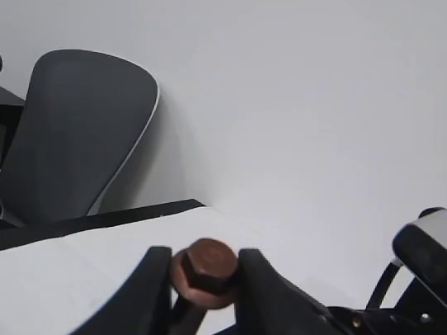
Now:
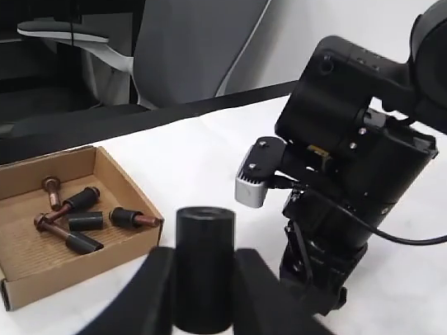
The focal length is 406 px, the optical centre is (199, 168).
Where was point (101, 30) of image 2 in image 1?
out of view
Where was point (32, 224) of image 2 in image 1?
out of view
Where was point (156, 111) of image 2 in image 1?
[17, 229]
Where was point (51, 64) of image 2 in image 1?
out of view
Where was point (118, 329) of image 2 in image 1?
on the gripper
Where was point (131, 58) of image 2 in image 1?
out of view
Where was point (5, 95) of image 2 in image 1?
out of view
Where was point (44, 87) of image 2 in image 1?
out of view
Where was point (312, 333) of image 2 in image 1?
on the gripper
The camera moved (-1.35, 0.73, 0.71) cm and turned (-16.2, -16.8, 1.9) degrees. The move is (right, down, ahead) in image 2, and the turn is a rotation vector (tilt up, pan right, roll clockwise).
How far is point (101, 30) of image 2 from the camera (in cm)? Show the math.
In image 1: out of view, so can't triangulate
Depth ≈ 126.0 cm
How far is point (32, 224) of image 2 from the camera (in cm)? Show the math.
In image 1: out of view, so can't triangulate
Depth ≈ 42.8 cm
